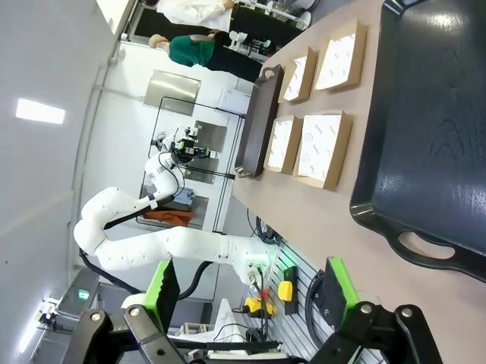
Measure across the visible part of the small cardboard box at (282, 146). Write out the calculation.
Actual size ≈ 14.6 cm
Endpoints: (277, 172), (290, 116)
Size in the image = √((290 − 277)² + (172 − 116)²) = 57 px
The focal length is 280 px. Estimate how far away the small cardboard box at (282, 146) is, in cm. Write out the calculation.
Distance from the camera = focal length × actual size ÷ size in the image = 280 × 14.6 ÷ 57 = 71.7 cm
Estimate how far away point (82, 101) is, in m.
3.054
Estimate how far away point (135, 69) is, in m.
3.708
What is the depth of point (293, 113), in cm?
70.5
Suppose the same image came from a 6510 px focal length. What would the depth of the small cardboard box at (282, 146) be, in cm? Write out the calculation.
Distance from the camera = focal length × actual size ÷ size in the image = 6510 × 14.6 ÷ 57 = 1667.5 cm
